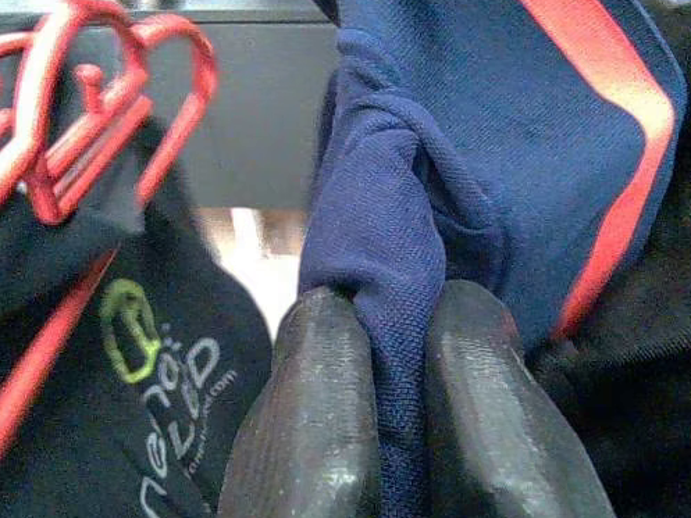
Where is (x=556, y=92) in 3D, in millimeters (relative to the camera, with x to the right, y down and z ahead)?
(42, -33, 111)

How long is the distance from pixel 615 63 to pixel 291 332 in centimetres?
9.1

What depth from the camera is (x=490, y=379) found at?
2.43 inches

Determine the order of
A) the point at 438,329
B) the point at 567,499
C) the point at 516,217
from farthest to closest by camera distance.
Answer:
the point at 516,217, the point at 438,329, the point at 567,499

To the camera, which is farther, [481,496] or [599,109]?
[599,109]

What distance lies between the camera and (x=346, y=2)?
114mm

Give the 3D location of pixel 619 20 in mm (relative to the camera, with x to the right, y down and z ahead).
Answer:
(57, -50, 118)

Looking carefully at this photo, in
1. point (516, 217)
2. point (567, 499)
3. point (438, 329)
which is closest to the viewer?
point (567, 499)

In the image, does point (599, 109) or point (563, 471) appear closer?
point (563, 471)

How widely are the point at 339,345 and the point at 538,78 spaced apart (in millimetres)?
77

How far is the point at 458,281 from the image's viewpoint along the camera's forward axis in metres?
0.082

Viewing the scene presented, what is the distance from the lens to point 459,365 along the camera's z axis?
6.5 cm

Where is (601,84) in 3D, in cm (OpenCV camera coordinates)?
(5.2, -3.5, 11.3)

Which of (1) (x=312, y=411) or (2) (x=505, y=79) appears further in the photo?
(2) (x=505, y=79)

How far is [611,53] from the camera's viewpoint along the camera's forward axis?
0.116 metres

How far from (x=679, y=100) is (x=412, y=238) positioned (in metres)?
0.078

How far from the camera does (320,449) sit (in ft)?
0.178

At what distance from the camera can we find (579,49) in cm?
11.7

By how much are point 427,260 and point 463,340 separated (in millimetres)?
15

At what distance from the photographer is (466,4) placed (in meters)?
0.118

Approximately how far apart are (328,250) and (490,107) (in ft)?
0.160

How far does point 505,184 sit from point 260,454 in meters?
0.066

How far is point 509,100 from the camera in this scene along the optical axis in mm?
111
